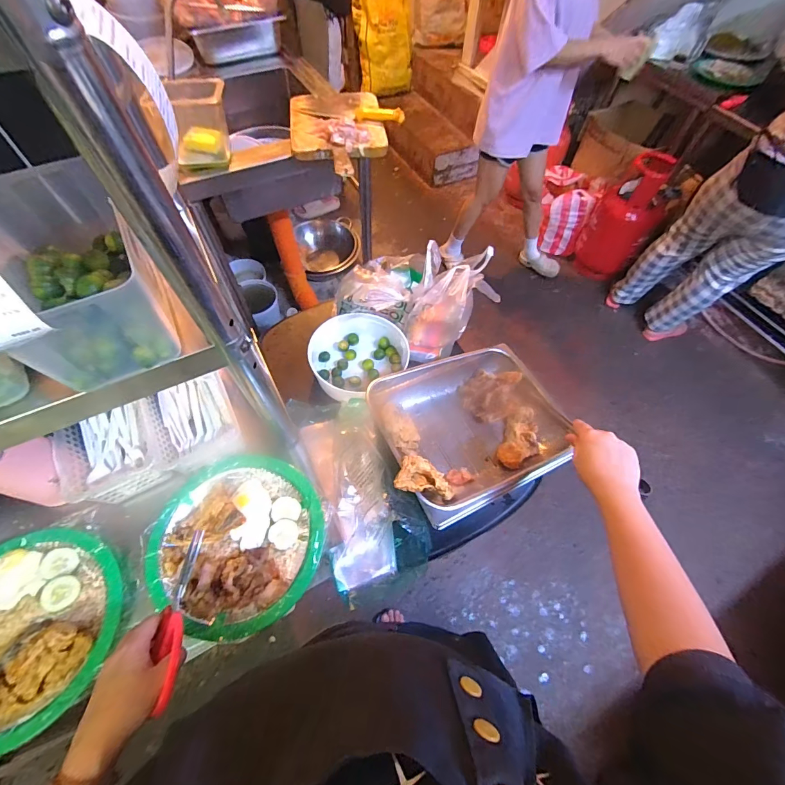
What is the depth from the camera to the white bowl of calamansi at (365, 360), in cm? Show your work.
Opposite edges: (307, 355), (410, 355)
Actual span across the view ≈ 22.6 cm
Apparent span = 410 - 307 = 103 px
Focal length ≈ 370 px
Distance from the camera = focal length · actual span / apparent span = 370 · 22.6 / 103 = 81.2 cm
